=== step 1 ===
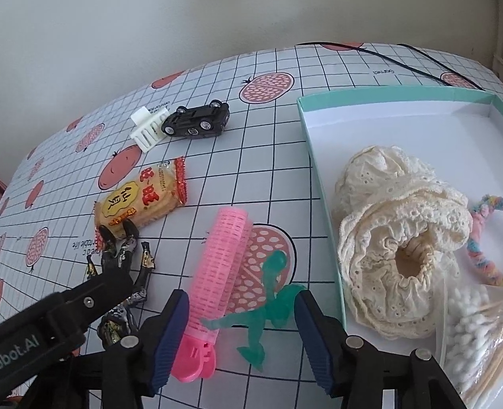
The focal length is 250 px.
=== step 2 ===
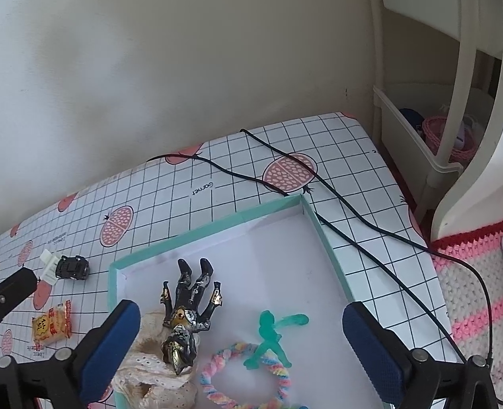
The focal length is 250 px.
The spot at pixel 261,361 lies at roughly 16.5 centimetres from the camera.
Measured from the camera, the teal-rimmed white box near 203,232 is 24.8 centimetres away.
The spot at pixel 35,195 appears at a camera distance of 48.9 centimetres.
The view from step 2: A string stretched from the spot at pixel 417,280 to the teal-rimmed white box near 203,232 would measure 22.2 centimetres.
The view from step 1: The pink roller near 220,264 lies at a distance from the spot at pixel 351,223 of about 7.4 centimetres.
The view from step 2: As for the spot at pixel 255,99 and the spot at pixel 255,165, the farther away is the spot at pixel 255,99.
